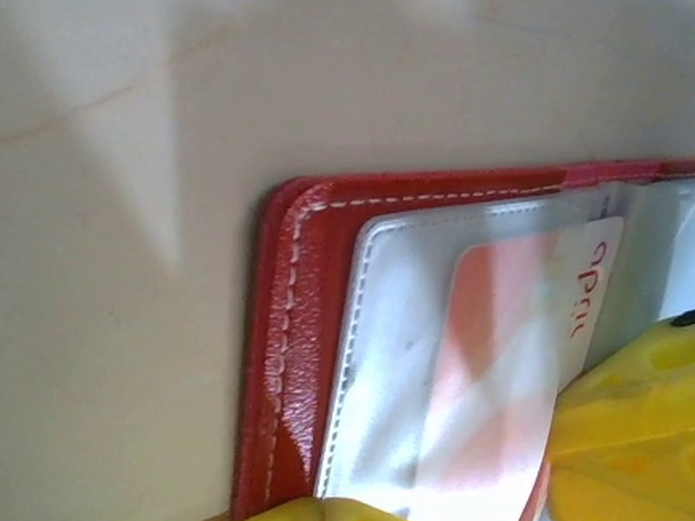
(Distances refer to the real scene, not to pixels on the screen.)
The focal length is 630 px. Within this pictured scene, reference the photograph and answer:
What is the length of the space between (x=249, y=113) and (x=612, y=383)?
0.317 ft

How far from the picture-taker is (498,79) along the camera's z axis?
9.5 cm

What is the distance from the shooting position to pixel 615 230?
123mm

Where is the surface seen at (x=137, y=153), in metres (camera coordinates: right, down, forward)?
(-0.020, -0.010, 0.060)

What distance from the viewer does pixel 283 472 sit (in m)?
0.083

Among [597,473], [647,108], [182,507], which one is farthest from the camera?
[647,108]

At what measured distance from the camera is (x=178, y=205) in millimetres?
65

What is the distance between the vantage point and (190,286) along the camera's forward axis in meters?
0.069

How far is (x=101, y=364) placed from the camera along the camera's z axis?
6.4 cm

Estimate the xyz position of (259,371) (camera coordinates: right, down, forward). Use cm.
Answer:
(-1.1, 1.4, 7.6)

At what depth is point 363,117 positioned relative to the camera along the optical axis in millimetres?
79

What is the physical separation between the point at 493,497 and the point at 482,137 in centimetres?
7.2

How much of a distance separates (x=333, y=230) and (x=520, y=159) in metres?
0.045

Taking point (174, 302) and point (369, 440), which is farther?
point (369, 440)

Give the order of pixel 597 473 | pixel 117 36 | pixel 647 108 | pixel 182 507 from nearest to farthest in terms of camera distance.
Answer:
1. pixel 117 36
2. pixel 182 507
3. pixel 597 473
4. pixel 647 108

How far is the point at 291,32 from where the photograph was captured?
0.223 feet

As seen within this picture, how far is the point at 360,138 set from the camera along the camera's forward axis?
0.262 feet

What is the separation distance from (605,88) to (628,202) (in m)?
0.022

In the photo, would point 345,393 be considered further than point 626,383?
No

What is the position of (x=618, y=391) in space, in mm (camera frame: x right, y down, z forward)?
(53, 26, 124)

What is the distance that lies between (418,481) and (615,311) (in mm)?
60
